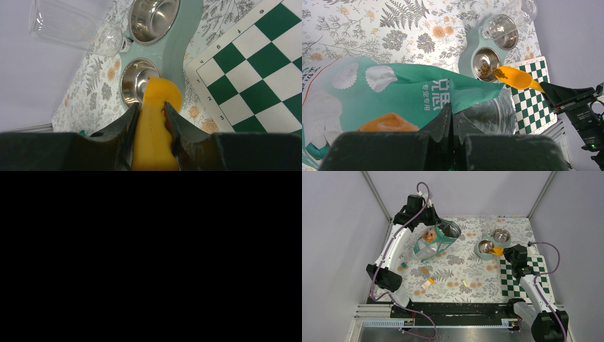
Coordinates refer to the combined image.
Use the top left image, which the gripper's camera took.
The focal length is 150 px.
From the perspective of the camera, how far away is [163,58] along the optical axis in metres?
0.276

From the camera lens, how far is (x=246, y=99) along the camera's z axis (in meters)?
0.230

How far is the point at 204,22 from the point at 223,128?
18.8 cm

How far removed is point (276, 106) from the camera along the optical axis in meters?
0.205

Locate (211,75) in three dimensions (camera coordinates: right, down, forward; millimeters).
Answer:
(102, -21, 267)

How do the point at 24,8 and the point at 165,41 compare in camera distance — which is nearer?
the point at 165,41

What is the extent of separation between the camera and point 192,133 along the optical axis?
75 millimetres

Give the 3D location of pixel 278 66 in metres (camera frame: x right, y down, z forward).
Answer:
(0.171, -0.028, 0.205)

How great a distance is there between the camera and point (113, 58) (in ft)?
1.549

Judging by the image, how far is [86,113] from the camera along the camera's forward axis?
58.0cm

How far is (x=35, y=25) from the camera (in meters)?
0.215

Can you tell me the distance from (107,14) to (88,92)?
0.283 metres

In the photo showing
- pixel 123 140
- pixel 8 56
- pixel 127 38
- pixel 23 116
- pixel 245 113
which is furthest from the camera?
pixel 23 116

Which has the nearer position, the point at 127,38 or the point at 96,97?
the point at 127,38

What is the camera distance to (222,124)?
0.251 metres

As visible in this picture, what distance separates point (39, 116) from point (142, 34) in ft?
2.584

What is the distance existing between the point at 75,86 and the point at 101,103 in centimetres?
22.8
